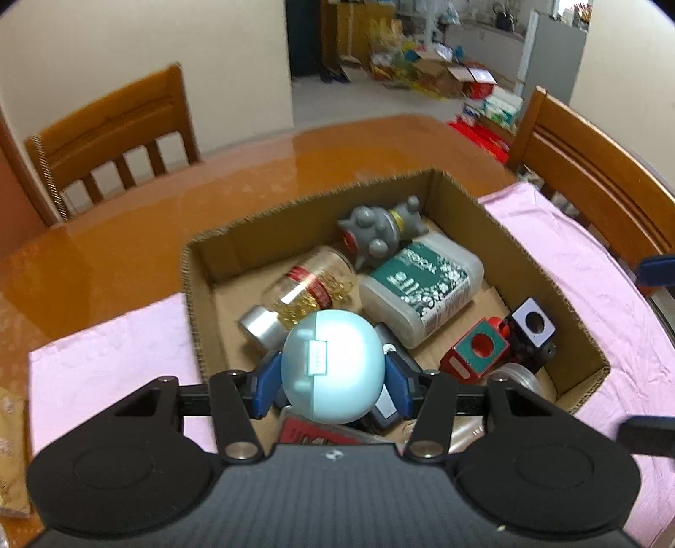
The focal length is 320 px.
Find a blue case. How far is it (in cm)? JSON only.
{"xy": [333, 363], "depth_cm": 13.6}
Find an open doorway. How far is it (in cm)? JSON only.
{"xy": [405, 55], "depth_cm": 263.8}
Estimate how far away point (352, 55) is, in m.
2.940
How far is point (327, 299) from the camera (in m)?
0.232
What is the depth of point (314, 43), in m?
2.901
